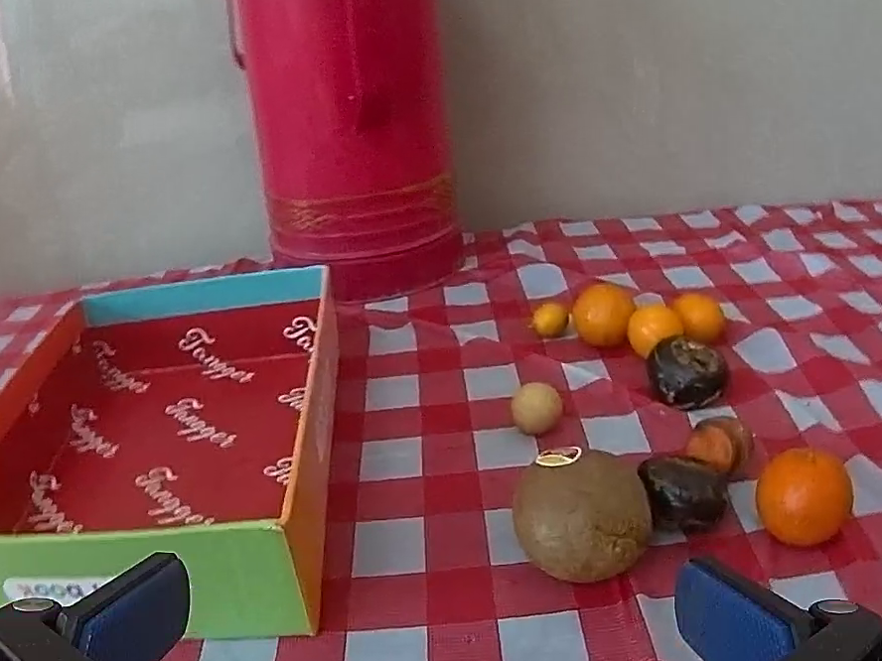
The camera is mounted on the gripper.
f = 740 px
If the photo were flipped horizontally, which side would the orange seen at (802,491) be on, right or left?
Left

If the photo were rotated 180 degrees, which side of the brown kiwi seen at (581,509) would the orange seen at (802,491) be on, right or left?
Left

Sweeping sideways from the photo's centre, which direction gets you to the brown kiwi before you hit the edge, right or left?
Right

